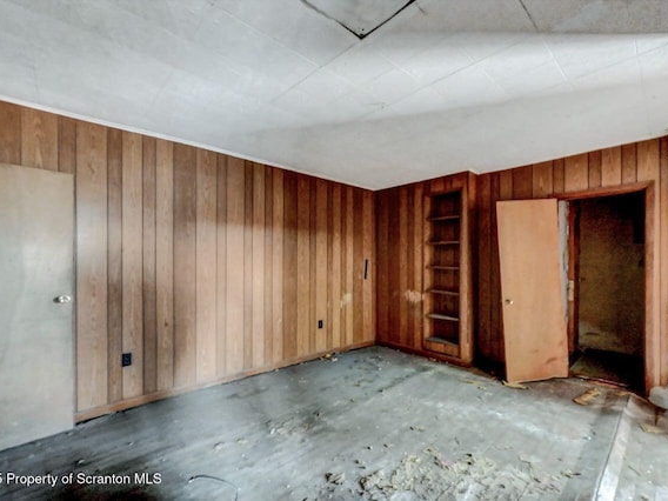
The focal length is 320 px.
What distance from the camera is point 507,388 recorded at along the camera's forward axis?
3.20 meters

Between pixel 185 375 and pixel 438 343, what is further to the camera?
pixel 438 343

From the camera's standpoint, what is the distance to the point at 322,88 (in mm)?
2084

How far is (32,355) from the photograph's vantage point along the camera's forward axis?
7.49 ft

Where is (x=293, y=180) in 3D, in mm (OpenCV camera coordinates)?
(-509, -879, 4010)

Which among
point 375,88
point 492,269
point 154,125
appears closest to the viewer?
point 375,88

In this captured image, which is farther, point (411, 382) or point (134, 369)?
point (411, 382)

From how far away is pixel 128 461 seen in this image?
204 cm

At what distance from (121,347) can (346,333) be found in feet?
9.12

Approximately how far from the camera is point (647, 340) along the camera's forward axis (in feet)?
9.76

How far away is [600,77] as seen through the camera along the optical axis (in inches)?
76.4

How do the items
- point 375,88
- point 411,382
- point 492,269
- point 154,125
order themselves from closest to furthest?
1. point 375,88
2. point 154,125
3. point 411,382
4. point 492,269

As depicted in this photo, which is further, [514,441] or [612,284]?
[612,284]

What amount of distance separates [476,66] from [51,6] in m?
2.09

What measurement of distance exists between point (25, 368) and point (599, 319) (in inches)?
256

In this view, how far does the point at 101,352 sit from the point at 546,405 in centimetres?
384

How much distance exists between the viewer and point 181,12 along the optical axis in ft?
4.66

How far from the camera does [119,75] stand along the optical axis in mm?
1960

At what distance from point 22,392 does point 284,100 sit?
274 centimetres

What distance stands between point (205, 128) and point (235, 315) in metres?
1.90

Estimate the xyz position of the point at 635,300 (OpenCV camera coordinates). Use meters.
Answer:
(4.16, 0.69, 4.38)

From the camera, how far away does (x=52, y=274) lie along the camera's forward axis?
7.84ft

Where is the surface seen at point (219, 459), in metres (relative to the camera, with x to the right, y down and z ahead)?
(-0.74, 1.35, 2.07)
